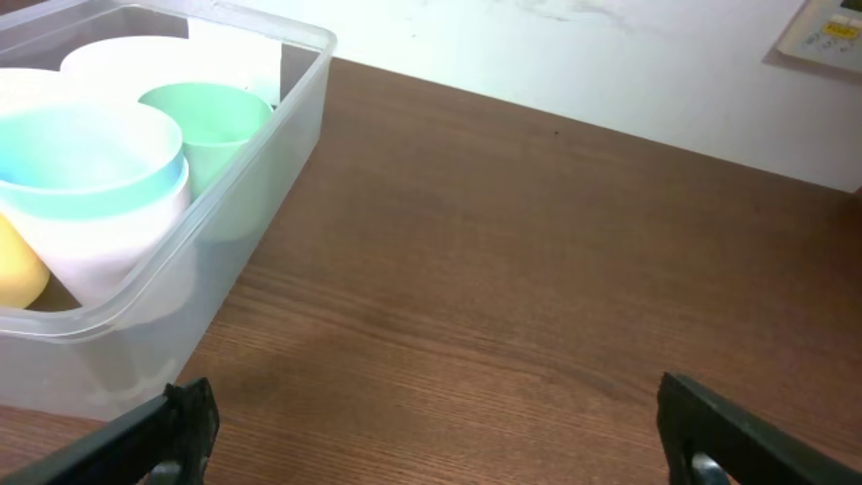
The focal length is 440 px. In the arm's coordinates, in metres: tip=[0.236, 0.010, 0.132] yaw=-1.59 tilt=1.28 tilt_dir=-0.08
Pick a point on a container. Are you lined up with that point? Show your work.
Container: pixel (90, 357)
Spot straight below the gripper: below the picture
Offset right in the picture: about -0.112 m
Offset up in the picture: about 0.041 m
Picture right, in the arm's axes = (cos(yaw), sin(yaw)) = (cos(-1.59), sin(-1.59)) = (-0.019, -1.000)
Picture up, in the arm's axes = (-sin(yaw), cos(yaw)) = (1.000, -0.019)
Move = offset right * picture right + offset up * picture up = -0.112 * (-0.019, -1.000) + 0.041 * (1.000, -0.019) = (0.043, 0.111) m
Target = tip + move = (0.236, 0.010) + (0.043, 0.111) = (0.279, 0.121) m
Length of the move = sqrt(0.043^2 + 0.111^2) = 0.119 m
Lined up (within 0.02 m)? 0.119 >= 0.02, so no
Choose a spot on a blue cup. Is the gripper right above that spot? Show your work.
Blue cup: pixel (90, 154)
Spot straight below the gripper: below the picture
Offset right in the picture: about -0.165 m
Offset up in the picture: about 0.145 m
Picture right, in the arm's axes = (cos(yaw), sin(yaw)) = (cos(-1.59), sin(-1.59)) = (-0.019, -1.000)
Picture up, in the arm's axes = (-sin(yaw), cos(yaw)) = (1.000, -0.019)
Move = offset right * picture right + offset up * picture up = -0.165 * (-0.019, -1.000) + 0.145 * (1.000, -0.019) = (0.148, 0.162) m
Target = tip + move = (0.236, 0.010) + (0.148, 0.162) = (0.384, 0.172) m
Length of the move = sqrt(0.148^2 + 0.162^2) = 0.219 m
Lined up (within 0.02 m)? 0.219 >= 0.02, so no
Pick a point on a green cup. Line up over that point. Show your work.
Green cup: pixel (220, 113)
Spot straight below the gripper: below the picture
Offset right in the picture: about -0.128 m
Offset up in the picture: about 0.219 m
Picture right, in the arm's axes = (cos(yaw), sin(yaw)) = (cos(-1.59), sin(-1.59)) = (-0.019, -1.000)
Picture up, in the arm's axes = (-sin(yaw), cos(yaw)) = (1.000, -0.019)
Move = offset right * picture right + offset up * picture up = -0.128 * (-0.019, -1.000) + 0.219 * (1.000, -0.019) = (0.221, 0.124) m
Target = tip + move = (0.236, 0.010) + (0.221, 0.124) = (0.457, 0.134) m
Length of the move = sqrt(0.221^2 + 0.124^2) = 0.253 m
Already lined up (within 0.02 m)? 0.253 >= 0.02, so no
